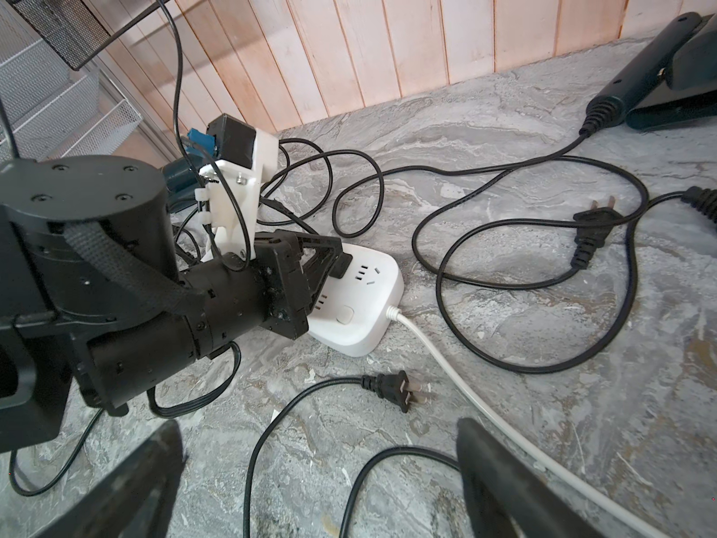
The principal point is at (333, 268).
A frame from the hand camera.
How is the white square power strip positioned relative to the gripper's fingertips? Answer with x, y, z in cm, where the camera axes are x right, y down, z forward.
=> (2.5, -0.2, 18.0)
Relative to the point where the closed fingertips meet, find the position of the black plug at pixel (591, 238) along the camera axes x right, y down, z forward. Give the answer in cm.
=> (21.7, -7.1, 14.7)
